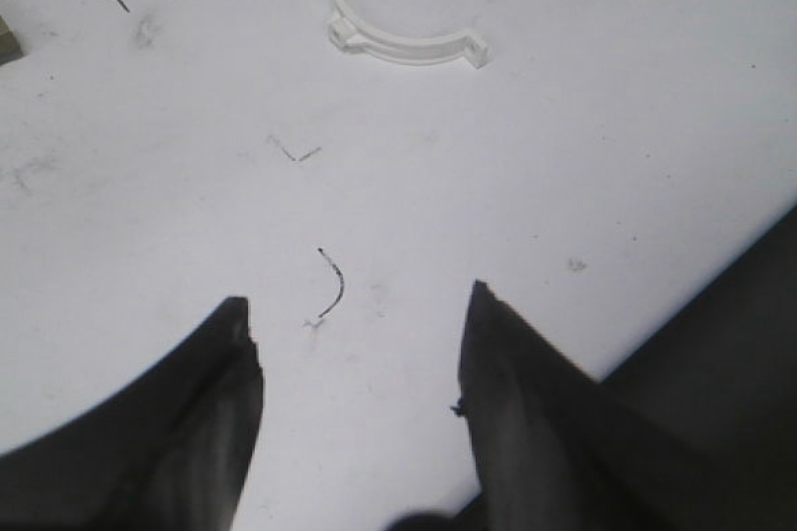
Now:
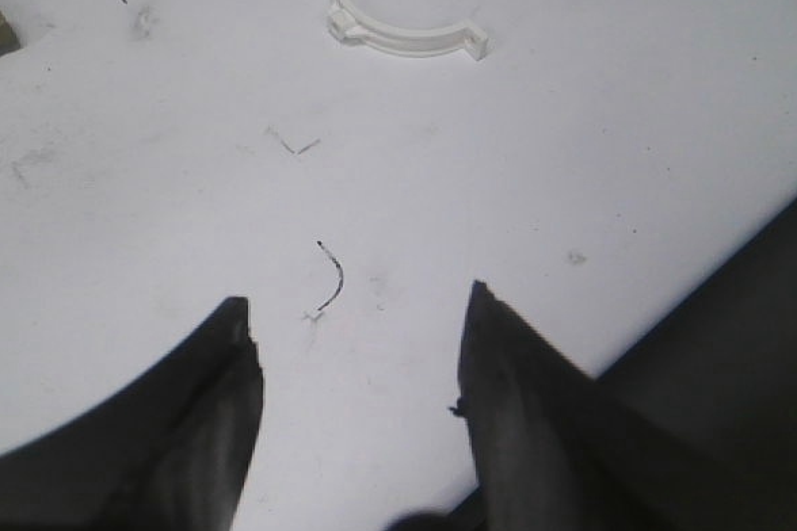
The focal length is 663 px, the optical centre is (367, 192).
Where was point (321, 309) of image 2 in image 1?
[322, 316]
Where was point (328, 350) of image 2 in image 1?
[329, 356]
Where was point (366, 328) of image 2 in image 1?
[367, 335]
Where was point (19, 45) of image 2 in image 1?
[22, 53]
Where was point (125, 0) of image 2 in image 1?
[127, 9]
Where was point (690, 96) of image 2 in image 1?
[689, 104]
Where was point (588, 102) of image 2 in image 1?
[588, 109]
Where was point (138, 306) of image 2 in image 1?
[139, 313]
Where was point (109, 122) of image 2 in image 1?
[110, 130]
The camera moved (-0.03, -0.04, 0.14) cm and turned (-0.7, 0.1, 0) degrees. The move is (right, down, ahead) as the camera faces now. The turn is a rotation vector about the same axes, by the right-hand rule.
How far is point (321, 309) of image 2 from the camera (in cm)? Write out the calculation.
Match in image 1: (322, 316)
Lens distortion: small
Corrected for the turn = (322, 316) rotated by (0.7, -0.1, 0) degrees = (321, 308)
Disparity in y = 308 - 309 = -1 px, too small to triangulate
Depth by eye ~ 36.6 cm
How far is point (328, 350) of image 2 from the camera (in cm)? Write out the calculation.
Match in image 1: (329, 356)
Lens distortion: small
Corrected for the turn = (329, 356) rotated by (0.7, -0.1, 0) degrees = (328, 347)
Disparity in y = 347 - 350 = -3 px, too small to triangulate
Depth by eye ~ 35.5 cm
